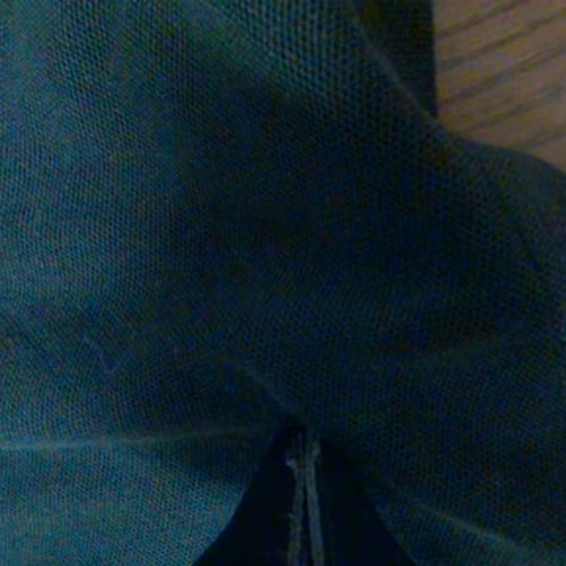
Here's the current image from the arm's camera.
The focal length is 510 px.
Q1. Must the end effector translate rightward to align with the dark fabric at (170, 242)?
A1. No

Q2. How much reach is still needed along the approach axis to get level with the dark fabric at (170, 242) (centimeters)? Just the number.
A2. 1.1

